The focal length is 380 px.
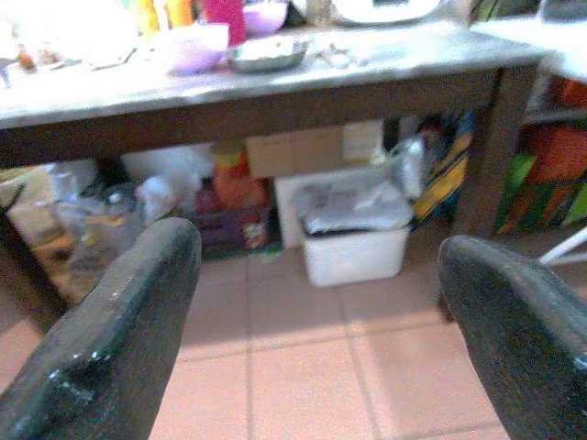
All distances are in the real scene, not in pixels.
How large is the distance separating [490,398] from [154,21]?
3.885 feet

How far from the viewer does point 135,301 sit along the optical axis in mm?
65

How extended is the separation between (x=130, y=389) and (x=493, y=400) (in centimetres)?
7.2

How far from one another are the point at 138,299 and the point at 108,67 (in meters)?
0.891

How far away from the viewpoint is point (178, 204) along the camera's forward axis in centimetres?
121.4

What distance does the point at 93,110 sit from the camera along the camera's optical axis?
564mm

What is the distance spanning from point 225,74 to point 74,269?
2.467 feet

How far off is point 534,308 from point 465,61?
0.628 m

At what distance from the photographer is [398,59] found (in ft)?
2.027

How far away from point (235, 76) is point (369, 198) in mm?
564

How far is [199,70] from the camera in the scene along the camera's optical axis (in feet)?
2.194

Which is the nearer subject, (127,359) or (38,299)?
(127,359)

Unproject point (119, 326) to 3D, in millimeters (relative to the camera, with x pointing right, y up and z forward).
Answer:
(-29, -17, 60)

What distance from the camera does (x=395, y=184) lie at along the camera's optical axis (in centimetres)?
115.1

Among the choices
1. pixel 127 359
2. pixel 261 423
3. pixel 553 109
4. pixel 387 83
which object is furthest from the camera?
pixel 553 109

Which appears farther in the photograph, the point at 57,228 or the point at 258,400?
the point at 57,228

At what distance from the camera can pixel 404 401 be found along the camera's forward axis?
0.856 m

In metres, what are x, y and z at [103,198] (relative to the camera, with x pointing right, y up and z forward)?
(-0.570, 0.062, 1.101)

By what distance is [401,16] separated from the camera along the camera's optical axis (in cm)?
88.9

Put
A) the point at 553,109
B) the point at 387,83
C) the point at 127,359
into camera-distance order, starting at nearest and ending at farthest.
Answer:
1. the point at 127,359
2. the point at 387,83
3. the point at 553,109

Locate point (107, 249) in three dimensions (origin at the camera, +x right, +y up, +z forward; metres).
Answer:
(-0.526, -0.085, 1.040)

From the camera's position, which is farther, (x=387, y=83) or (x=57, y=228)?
(x=57, y=228)

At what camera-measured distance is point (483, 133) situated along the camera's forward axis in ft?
2.349
